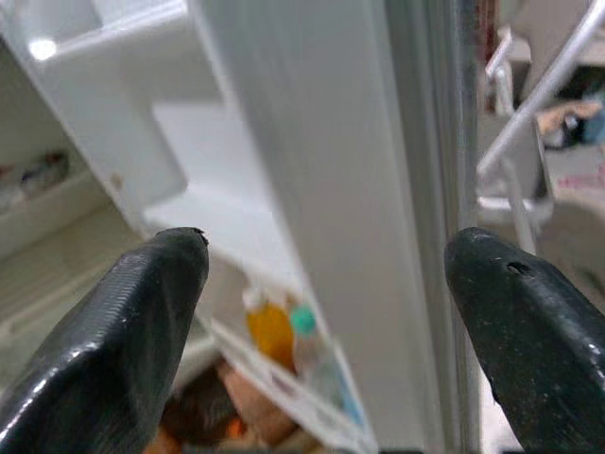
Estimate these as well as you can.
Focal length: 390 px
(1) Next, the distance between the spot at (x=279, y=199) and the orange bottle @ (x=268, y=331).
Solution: 0.349 m.
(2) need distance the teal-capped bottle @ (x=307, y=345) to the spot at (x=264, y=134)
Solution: 0.334 m.
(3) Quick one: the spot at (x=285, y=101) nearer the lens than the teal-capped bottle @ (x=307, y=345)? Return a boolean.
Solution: True
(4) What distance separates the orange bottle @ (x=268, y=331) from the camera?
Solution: 0.534 m.
